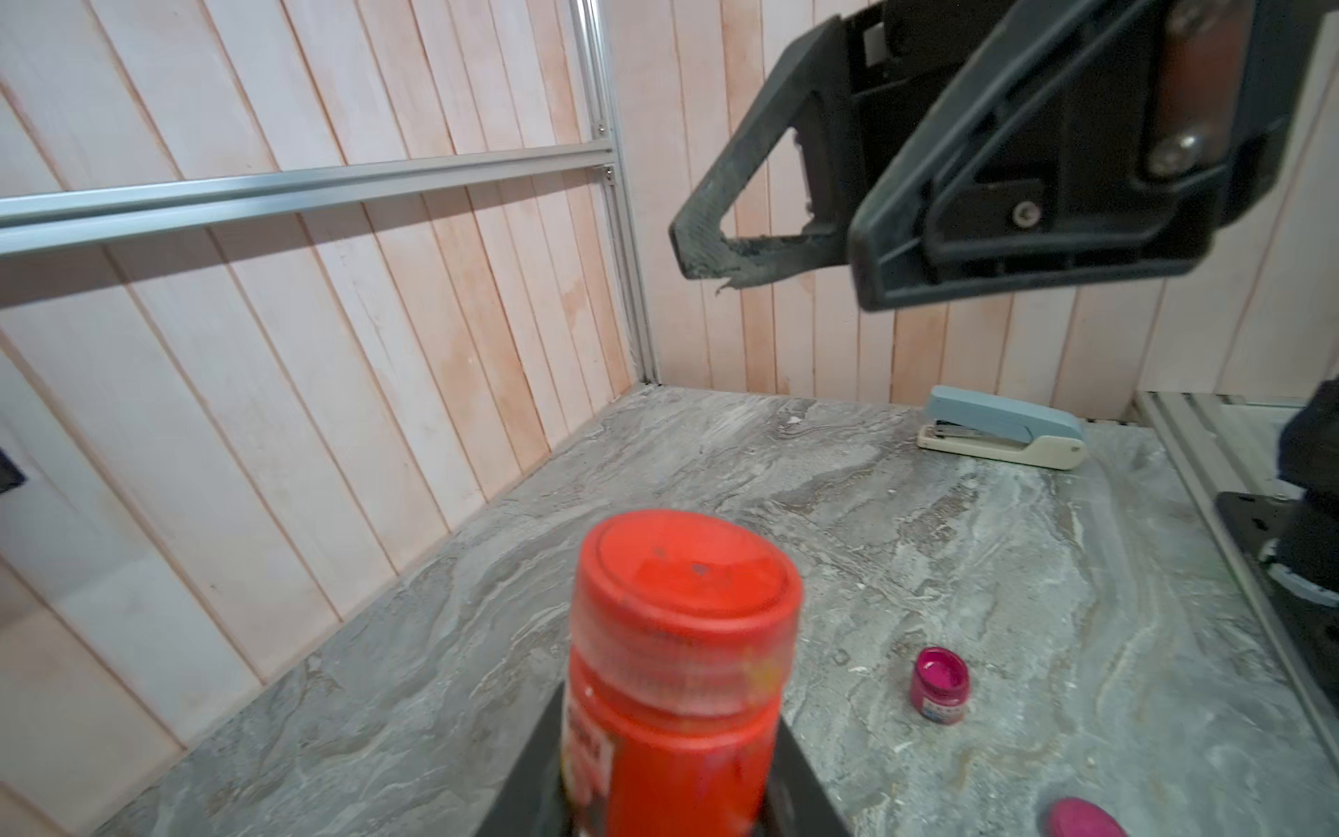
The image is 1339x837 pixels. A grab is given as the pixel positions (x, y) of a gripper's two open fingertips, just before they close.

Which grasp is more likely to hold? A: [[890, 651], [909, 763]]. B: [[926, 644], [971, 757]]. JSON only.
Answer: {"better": "B", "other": "slips"}

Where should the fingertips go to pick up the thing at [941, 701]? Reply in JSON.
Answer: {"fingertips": [[894, 677], [984, 714]]}

